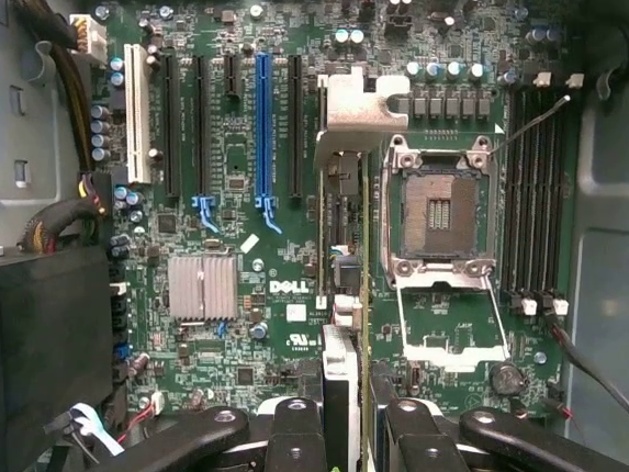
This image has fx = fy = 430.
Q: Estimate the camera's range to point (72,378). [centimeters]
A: 23.4cm from the camera.
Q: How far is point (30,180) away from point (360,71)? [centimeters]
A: Around 20.0cm, point to point.
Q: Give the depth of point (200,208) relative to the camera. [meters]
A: 0.288m from the camera.
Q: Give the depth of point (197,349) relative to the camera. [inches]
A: Approximately 11.8in.
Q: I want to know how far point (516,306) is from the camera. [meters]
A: That's 0.276m.
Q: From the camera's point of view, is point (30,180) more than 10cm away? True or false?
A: True.
